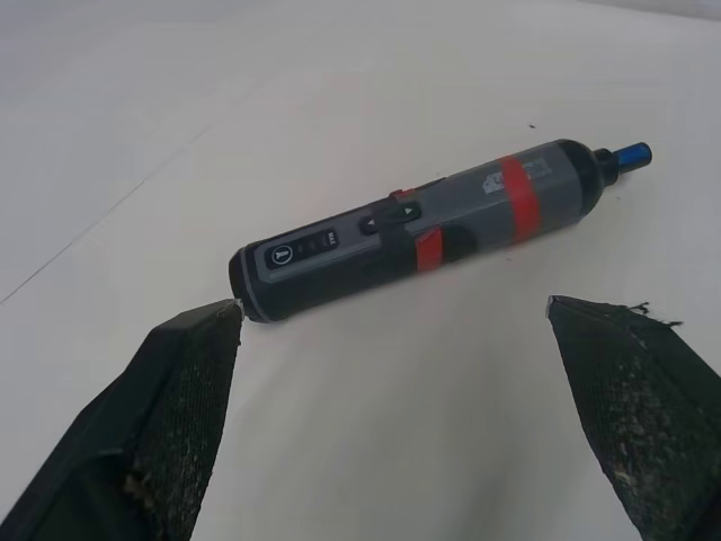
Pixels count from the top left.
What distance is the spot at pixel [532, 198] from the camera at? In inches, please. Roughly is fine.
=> 7 inches.
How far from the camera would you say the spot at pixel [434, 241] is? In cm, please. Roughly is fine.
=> 17 centimetres.
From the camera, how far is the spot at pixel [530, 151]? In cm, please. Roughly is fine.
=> 18 centimetres.
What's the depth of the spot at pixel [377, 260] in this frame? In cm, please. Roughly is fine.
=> 17 centimetres.
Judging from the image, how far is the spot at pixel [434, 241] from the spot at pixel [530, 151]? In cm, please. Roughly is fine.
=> 5 centimetres.
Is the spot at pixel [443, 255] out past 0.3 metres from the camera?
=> No.
